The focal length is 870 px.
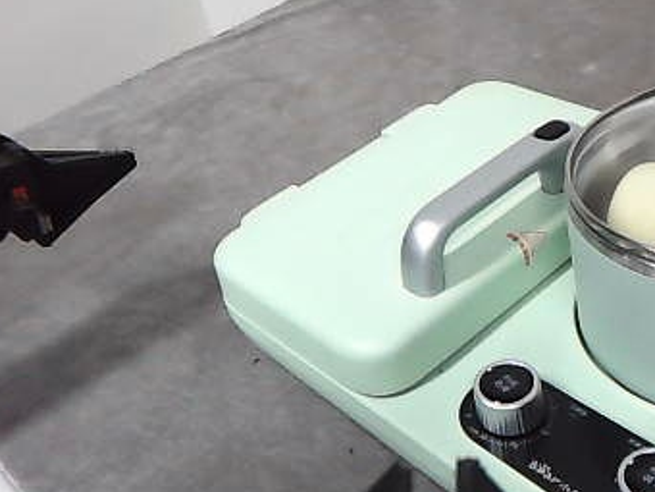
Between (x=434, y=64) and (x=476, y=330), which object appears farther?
(x=434, y=64)

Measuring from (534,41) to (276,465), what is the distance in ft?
1.744

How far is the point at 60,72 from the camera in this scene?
1.621m

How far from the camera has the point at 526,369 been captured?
16.09 inches

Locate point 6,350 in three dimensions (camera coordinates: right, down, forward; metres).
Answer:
(-0.226, 0.075, 0.648)

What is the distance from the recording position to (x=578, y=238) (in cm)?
39.0

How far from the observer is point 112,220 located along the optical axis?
2.479ft

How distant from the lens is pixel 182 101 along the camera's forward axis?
0.911 meters

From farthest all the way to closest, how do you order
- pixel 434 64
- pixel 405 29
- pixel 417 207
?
pixel 405 29, pixel 434 64, pixel 417 207

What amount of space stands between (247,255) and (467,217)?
0.140 meters

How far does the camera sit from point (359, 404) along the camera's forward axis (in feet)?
1.481

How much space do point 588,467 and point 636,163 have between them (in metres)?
0.159

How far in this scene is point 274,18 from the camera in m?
1.038

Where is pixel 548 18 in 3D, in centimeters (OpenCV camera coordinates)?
(22.5, -23.3, 88.0)

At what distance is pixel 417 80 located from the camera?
0.839 metres

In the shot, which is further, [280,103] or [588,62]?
[280,103]

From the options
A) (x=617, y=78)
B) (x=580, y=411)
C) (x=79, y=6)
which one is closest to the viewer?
(x=580, y=411)

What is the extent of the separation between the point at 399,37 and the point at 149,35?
887mm

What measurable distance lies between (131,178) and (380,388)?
438 millimetres

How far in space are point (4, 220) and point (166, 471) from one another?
17.2cm

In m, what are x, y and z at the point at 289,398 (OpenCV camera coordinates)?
(-0.023, 0.094, 0.539)

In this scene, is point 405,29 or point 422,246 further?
point 405,29

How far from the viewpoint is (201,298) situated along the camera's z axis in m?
0.643
